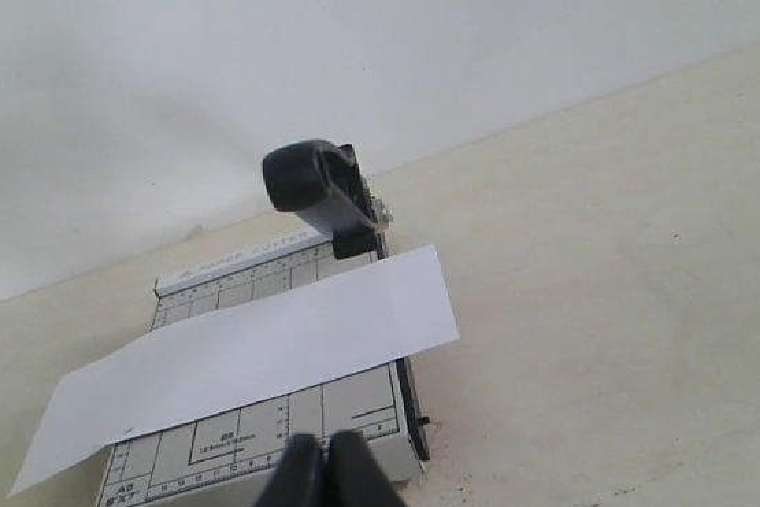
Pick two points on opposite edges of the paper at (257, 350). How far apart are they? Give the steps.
True span ≈ 28.0 cm
Endpoints: (39, 427), (443, 286)
Span in the image = sqrt((443 - 39)^2 + (427 - 286)^2) = 428 px
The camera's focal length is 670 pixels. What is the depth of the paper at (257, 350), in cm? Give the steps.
Distance from the camera = focal length * true span / span in the image = 670 * 28.0 / 428 = 43.8 cm
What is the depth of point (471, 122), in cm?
60.7
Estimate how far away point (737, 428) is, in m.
0.311
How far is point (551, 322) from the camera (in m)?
0.406
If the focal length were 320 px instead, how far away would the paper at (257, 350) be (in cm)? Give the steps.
Distance from the camera = focal length * true span / span in the image = 320 * 28.0 / 428 = 20.9 cm
